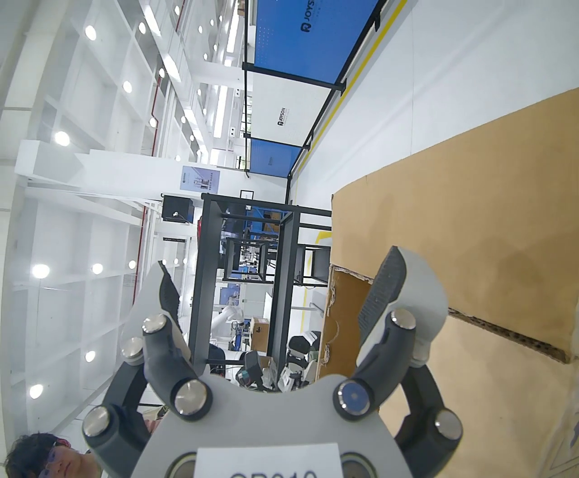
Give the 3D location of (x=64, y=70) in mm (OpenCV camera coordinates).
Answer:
(-3556, -2746, 3090)

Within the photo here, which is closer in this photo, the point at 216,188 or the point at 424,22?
the point at 424,22

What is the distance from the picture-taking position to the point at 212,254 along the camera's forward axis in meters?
0.88

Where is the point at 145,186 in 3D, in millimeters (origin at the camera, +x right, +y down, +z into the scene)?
(-2193, -821, 3384)

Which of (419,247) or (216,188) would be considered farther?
(216,188)

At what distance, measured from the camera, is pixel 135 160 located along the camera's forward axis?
332.2 centimetres

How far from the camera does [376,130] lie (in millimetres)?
1623

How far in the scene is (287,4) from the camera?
1560 mm

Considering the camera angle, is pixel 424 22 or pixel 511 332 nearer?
pixel 511 332

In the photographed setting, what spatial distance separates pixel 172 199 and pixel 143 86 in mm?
3427

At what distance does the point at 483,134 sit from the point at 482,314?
102 millimetres

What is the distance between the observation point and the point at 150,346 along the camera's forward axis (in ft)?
0.23

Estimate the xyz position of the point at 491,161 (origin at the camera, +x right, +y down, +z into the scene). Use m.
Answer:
(0.113, -0.042, 0.110)

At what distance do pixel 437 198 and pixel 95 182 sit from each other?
4539 millimetres

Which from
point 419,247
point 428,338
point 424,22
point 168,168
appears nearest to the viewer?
point 428,338

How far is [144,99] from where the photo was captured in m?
4.64

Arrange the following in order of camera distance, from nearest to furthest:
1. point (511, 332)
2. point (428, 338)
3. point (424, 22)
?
1. point (428, 338)
2. point (511, 332)
3. point (424, 22)

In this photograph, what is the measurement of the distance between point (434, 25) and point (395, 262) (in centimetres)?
172.7

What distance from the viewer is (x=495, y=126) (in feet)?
0.35

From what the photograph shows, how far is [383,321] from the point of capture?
7.3cm

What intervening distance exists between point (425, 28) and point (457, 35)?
31.3 centimetres

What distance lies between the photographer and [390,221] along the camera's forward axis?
7.90 inches

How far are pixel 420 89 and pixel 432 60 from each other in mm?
152
